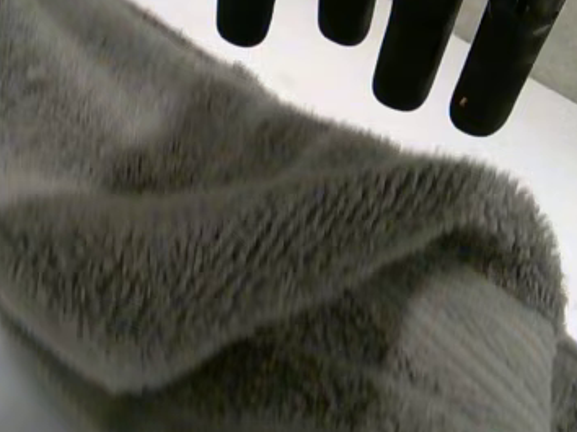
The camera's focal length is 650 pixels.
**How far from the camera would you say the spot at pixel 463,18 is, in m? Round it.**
about 0.66 m

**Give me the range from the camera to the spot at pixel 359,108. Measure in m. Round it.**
about 0.40 m

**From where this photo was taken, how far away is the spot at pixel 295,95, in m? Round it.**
about 0.37 m

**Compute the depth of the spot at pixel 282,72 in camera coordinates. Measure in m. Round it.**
about 0.39 m

